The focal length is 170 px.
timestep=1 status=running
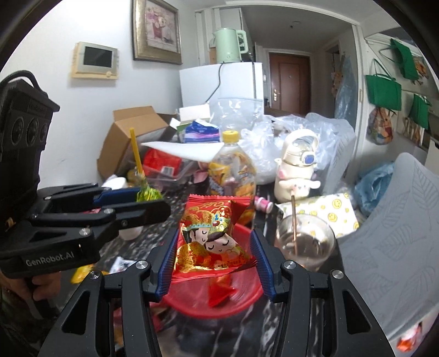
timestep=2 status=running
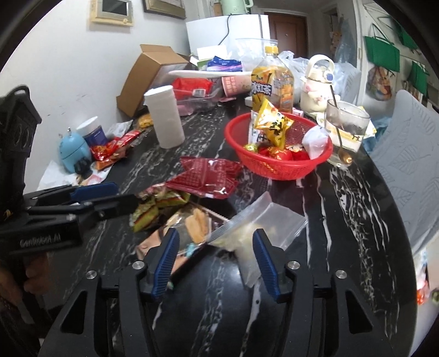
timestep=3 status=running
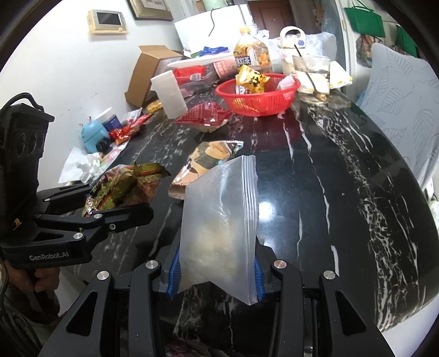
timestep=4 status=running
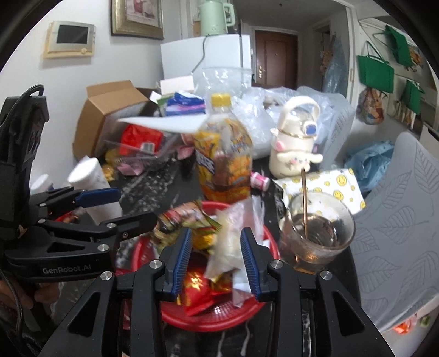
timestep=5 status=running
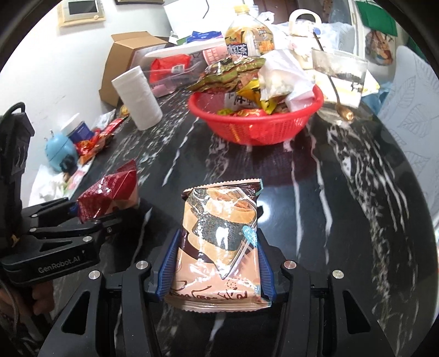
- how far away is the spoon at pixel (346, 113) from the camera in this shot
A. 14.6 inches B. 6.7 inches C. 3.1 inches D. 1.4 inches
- B. 6.7 inches
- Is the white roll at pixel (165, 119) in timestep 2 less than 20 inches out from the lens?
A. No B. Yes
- B. Yes
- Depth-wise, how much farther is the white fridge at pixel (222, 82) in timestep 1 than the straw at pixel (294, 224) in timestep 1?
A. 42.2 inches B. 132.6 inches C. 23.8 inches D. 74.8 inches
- C. 23.8 inches
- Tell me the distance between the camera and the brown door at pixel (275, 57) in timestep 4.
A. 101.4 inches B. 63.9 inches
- A. 101.4 inches
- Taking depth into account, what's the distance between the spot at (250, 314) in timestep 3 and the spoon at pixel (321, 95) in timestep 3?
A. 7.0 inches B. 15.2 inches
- B. 15.2 inches
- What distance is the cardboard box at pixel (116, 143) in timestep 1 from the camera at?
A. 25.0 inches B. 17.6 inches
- B. 17.6 inches
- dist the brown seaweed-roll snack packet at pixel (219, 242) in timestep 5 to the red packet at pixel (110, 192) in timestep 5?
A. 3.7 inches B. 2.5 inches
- A. 3.7 inches
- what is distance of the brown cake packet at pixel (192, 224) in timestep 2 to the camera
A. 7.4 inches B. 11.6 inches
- A. 7.4 inches
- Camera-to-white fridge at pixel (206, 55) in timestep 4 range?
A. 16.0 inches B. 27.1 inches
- B. 27.1 inches
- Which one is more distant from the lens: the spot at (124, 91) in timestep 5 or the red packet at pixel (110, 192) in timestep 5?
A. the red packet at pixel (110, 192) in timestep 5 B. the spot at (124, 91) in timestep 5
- B. the spot at (124, 91) in timestep 5
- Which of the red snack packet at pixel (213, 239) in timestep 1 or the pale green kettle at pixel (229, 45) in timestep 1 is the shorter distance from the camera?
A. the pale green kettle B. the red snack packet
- B. the red snack packet
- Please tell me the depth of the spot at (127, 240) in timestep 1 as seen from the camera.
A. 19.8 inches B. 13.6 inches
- B. 13.6 inches
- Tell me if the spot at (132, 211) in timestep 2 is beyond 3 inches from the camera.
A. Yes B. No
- A. Yes
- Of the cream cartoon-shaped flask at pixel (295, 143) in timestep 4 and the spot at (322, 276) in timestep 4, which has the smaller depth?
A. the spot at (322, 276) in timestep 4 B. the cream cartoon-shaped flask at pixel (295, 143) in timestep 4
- A. the spot at (322, 276) in timestep 4
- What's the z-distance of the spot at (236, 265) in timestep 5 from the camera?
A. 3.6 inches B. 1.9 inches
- A. 3.6 inches
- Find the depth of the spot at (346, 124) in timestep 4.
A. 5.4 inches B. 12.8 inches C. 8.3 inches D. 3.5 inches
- B. 12.8 inches
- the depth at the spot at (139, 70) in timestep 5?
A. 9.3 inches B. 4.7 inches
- A. 9.3 inches
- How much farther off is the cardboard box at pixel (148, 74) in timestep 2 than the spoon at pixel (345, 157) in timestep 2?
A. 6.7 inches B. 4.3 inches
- A. 6.7 inches
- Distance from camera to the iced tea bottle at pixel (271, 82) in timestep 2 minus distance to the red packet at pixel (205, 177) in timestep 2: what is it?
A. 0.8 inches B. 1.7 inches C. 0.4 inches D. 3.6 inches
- D. 3.6 inches
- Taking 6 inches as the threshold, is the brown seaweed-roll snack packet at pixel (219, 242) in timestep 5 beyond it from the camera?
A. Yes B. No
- B. No
